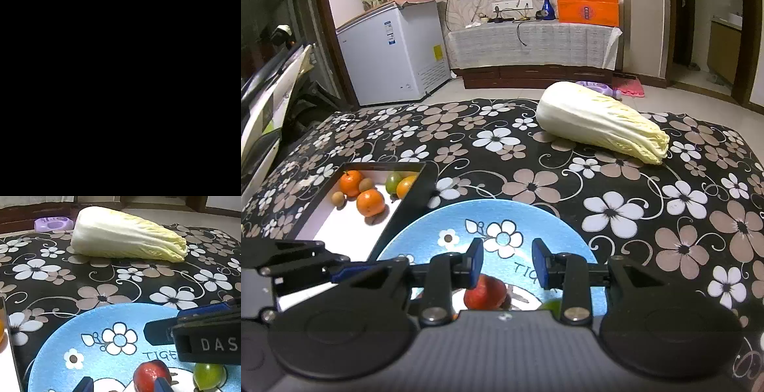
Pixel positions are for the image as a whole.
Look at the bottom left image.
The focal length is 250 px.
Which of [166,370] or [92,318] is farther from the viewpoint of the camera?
[92,318]

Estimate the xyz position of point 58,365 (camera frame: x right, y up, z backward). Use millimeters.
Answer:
(-58, -65, -218)

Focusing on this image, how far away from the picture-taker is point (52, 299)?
329 mm

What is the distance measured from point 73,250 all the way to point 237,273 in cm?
32.4

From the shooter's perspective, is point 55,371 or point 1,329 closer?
point 55,371

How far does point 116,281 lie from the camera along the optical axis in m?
0.382

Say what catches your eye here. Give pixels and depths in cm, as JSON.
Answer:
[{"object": "flowered black cloth", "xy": [32, 283], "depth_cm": 35.3}, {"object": "blue plate", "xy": [58, 356], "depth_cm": 22.4}, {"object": "green fruit", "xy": [208, 376], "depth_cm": 21.3}, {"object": "large napa cabbage", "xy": [128, 236], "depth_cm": 40.3}]

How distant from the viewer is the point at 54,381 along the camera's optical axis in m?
0.205

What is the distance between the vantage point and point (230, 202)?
8.821 feet

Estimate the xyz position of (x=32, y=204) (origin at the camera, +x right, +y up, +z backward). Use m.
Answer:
(-0.611, 0.636, -1.583)

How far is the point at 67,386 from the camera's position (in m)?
0.210

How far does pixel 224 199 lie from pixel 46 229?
2.135m

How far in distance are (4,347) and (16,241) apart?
0.292 metres

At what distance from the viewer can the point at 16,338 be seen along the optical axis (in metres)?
0.262

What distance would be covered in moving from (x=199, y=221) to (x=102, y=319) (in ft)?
7.823

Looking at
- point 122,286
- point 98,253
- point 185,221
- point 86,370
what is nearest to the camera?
point 86,370

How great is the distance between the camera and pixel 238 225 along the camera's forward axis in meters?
2.557

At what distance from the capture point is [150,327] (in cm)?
19.0
